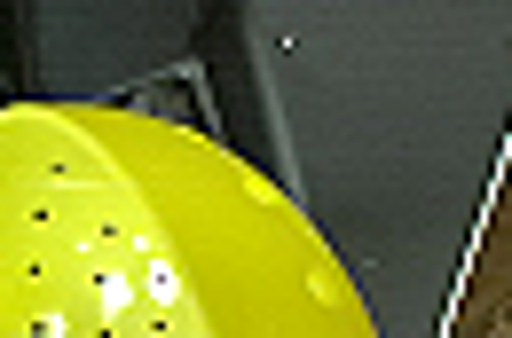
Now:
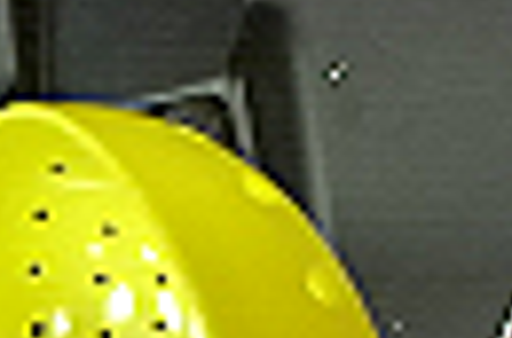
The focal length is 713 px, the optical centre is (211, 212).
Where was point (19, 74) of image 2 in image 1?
[5, 80]
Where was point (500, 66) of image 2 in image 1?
[432, 17]
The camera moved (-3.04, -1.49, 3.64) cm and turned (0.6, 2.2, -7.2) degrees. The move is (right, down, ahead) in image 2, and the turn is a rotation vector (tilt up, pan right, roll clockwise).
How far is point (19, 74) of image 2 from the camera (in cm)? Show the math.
Match in image 1: (5, 80)
Lens distortion: small
With the camera's turn undone = (5, 80) rotated by (-0.6, -2.2, 7.2) degrees = (-6, 60)
Parallax in x = -6 - 19 = -25 px
Pixels from centre = -6 - 211 = -217 px
Depth = (focal length * move right - pixels from centre * move ahead) / parallax = (713 * (-3.04) - (-217) * 3.64) / (-25) = (-2167.52 - (-789.88)) / (-25) = -1377.64 / (-25) = 55.1 cm
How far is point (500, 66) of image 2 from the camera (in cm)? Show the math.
Match in image 1: (432, 17)
Lens distortion: small
With the camera's turn undone = (432, 17) rotated by (-0.6, -2.2, 7.2) degrees = (424, 54)
Parallax in x = 424 - 500 = -76 px
Pixels from centre = 424 - 211 = 213 px
Depth = (focal length * move right - pixels from centre * move ahead) / parallax = (713 * (-3.04) - 213 * 3.64) / (-76) = (-2167.52 - 775.32) / (-76) = -2942.84 / (-76) = 38.7 cm
